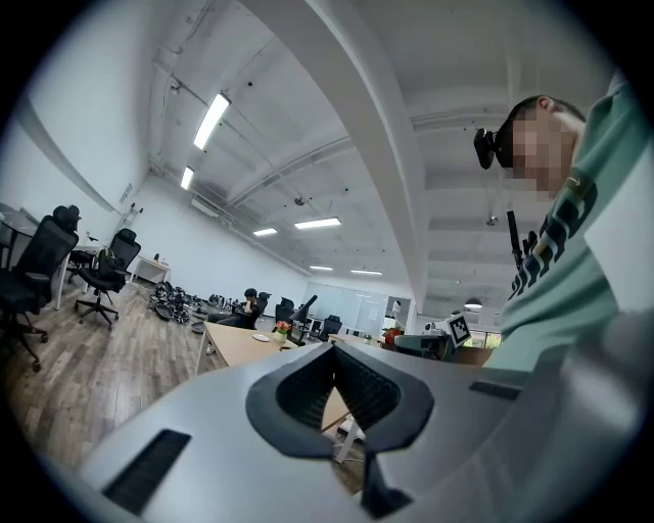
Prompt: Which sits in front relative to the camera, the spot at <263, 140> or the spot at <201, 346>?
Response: The spot at <201, 346>

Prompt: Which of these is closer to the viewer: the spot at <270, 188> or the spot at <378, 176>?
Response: The spot at <378, 176>

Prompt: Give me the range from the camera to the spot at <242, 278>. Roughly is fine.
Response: ~5.7 m

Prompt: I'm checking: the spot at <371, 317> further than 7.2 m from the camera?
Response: No

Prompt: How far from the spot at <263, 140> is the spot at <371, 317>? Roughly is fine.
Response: ~6.2 m

